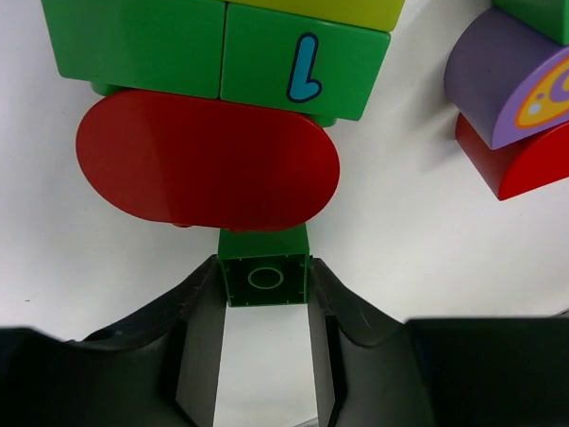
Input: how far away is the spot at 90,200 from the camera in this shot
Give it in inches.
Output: 5.3 in.
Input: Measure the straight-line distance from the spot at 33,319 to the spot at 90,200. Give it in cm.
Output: 9.6 cm.
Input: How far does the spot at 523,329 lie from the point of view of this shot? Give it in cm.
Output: 3.3 cm.
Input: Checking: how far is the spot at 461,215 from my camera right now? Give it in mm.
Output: 148 mm.
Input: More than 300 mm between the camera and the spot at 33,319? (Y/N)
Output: N.
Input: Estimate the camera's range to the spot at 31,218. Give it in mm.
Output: 138 mm.
